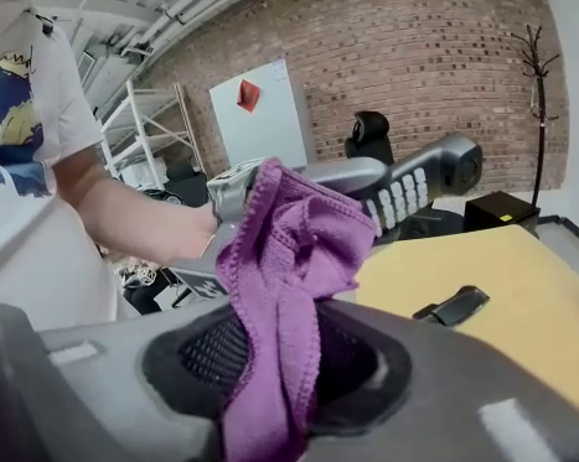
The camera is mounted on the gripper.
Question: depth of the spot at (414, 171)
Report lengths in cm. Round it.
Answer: About 12 cm.

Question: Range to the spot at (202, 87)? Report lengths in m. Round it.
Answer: Somewhere near 1.40 m.

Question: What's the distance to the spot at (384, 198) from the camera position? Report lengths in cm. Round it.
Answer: Depth: 12 cm.

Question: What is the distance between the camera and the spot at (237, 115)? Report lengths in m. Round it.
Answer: Close to 0.93 m.

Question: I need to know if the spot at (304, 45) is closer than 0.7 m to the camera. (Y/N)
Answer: N.

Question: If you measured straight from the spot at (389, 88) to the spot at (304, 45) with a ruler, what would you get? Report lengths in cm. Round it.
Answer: I get 73 cm.

